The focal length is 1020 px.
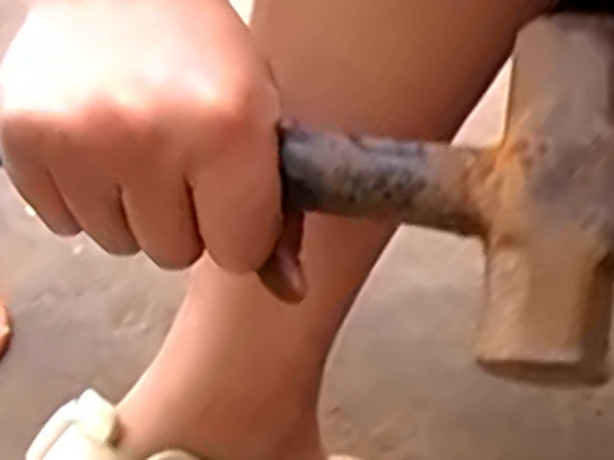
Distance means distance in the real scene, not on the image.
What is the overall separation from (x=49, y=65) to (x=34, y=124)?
0.023 m

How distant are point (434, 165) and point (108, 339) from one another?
1.082 ft

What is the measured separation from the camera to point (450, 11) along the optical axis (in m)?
0.330

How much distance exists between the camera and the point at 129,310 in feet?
1.931

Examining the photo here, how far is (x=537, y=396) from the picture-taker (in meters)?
0.548

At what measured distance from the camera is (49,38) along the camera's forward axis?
30.2 cm

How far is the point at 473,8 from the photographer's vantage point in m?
0.331

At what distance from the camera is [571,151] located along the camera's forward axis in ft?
0.950

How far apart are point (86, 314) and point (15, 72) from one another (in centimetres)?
31.3

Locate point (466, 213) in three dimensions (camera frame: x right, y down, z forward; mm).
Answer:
(46, -5, 298)

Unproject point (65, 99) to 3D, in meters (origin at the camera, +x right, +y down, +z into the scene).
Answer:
(-0.068, -0.037, 0.280)

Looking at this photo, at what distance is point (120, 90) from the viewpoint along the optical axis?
27.7cm

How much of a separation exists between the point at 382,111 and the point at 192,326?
0.126m

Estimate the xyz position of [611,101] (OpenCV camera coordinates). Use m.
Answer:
(0.086, -0.037, 0.294)

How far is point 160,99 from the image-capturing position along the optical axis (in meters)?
0.275

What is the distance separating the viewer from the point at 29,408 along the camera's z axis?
552 mm
